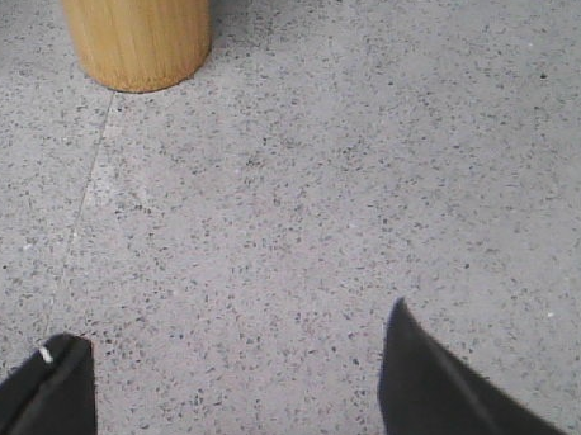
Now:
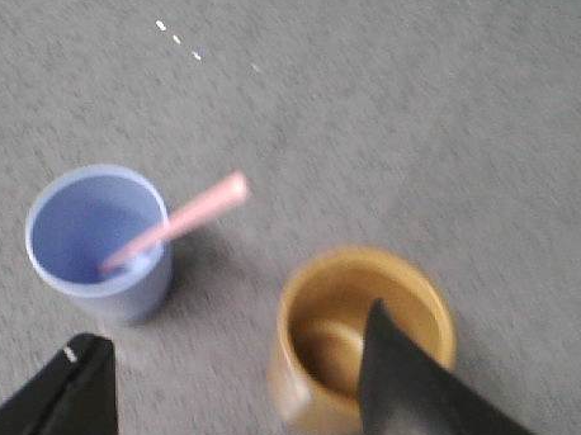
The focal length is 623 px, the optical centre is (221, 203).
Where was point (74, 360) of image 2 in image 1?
on the gripper
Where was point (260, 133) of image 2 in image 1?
out of view
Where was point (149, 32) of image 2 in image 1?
out of view
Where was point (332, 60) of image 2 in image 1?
out of view
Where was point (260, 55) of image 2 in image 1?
out of view
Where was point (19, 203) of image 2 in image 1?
out of view
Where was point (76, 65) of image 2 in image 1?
out of view
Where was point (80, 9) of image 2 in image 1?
out of view
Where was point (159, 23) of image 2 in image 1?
out of view
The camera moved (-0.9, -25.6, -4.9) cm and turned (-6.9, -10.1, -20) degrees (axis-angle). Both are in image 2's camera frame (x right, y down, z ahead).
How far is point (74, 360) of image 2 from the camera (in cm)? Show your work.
Same point in image 1: it moves with the camera, so can't triangulate
Depth by eye: about 9.9 cm
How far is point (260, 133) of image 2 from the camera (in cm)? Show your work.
Same point in image 1: out of view, so can't triangulate
Depth by eye: about 49.5 cm
